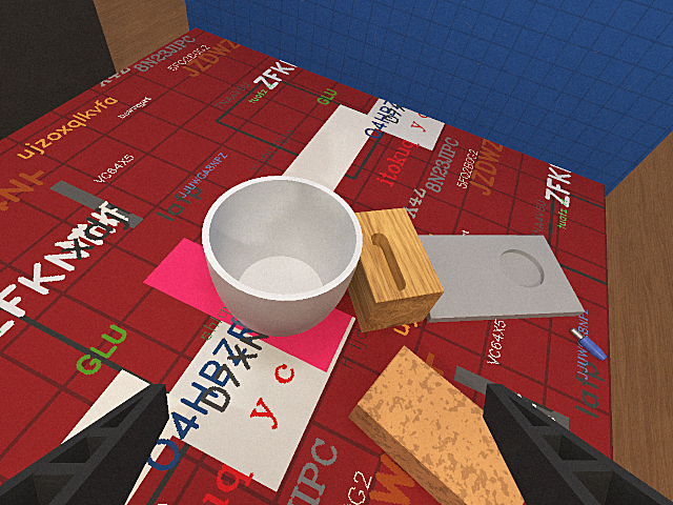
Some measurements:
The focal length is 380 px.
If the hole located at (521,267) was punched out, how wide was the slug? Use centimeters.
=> Approx. 4.4 cm.
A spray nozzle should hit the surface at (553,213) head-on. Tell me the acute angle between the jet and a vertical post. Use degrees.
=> Approx. 0 deg.
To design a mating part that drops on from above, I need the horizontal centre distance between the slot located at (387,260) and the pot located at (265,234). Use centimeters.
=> Approx. 8.0 cm.
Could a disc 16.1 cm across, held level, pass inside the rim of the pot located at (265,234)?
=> No.
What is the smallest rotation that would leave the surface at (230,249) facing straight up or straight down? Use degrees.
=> Approx. 79 deg.
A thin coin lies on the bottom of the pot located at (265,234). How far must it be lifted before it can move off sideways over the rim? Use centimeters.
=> Approx. 8.0 cm.
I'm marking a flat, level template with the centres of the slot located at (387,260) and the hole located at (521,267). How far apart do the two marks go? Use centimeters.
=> Approx. 15.1 cm.
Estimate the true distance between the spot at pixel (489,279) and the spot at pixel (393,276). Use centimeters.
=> Approx. 10.7 cm.
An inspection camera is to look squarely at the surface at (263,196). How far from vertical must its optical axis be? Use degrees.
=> Approx. 89 deg.
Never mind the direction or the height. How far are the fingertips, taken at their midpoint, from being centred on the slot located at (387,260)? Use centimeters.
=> Approx. 14.8 cm.
